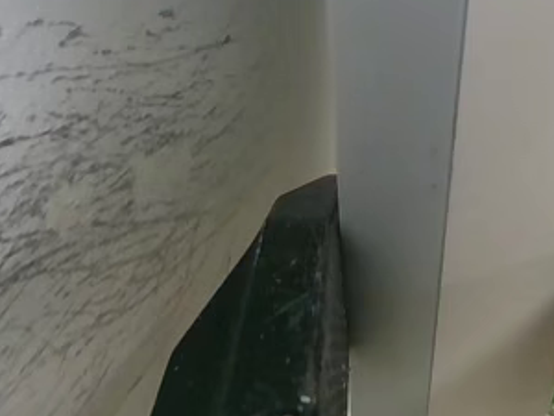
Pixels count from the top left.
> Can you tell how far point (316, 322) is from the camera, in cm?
Roughly 6.7 cm from the viewpoint.
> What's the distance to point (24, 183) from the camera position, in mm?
That's 90 mm.
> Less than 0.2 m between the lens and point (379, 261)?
yes
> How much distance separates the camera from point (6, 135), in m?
0.085 m, roughly.
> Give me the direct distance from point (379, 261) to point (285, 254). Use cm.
Roughly 1.0 cm in a straight line.
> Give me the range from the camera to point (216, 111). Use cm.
About 11.7 cm from the camera.
